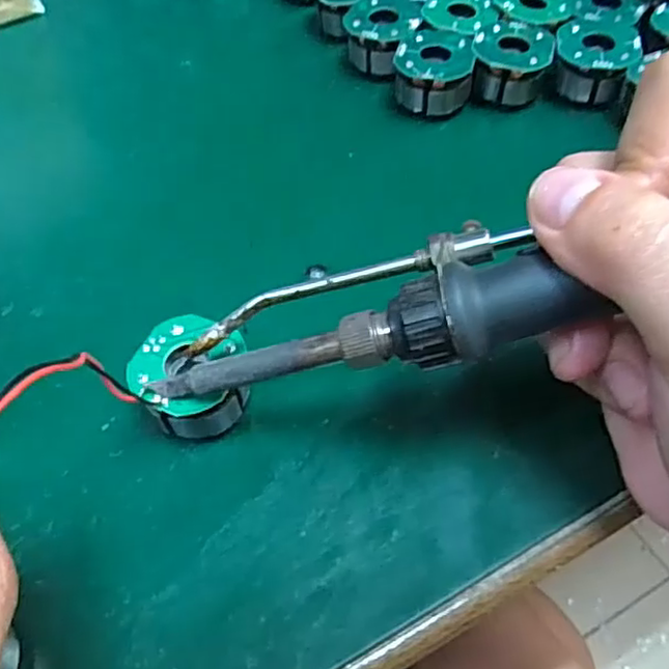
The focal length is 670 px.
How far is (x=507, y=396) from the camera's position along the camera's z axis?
0.195m

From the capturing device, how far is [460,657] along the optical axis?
0.413 metres

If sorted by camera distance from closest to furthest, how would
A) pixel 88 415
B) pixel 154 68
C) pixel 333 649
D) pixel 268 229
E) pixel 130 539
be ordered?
pixel 333 649 → pixel 130 539 → pixel 88 415 → pixel 268 229 → pixel 154 68

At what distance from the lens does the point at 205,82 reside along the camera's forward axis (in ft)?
0.964

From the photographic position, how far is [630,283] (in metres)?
0.119

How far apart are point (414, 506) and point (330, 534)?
0.023m

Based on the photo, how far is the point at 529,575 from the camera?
6.67 inches

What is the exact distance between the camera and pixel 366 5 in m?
0.282

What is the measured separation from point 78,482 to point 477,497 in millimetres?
110

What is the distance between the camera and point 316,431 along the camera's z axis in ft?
0.635

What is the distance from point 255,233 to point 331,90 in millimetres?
84

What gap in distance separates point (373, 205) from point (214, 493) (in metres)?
0.119

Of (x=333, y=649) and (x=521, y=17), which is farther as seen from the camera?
(x=521, y=17)

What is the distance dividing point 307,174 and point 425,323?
13.2 cm

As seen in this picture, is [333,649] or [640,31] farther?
[640,31]

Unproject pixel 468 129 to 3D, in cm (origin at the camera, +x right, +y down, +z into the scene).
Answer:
(5.2, -8.0, 26.1)

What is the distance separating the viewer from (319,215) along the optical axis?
24.5 centimetres

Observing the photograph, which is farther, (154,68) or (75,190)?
(154,68)

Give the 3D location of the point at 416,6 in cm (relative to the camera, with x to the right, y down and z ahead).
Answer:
(3.4, -13.6, 27.9)

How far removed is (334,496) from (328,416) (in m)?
0.024

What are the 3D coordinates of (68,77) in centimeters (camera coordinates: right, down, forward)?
(-11.9, -11.5, 30.2)

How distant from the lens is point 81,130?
0.278 m

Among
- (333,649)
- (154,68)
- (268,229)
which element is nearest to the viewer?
(333,649)
